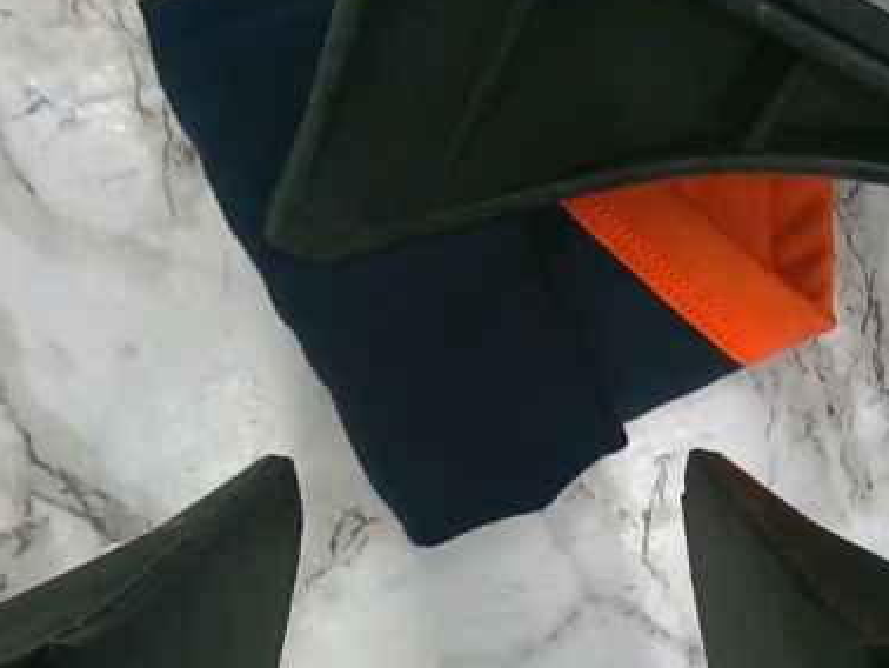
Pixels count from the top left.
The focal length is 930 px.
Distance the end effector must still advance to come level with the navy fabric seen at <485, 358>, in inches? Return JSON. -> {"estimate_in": 1.4}
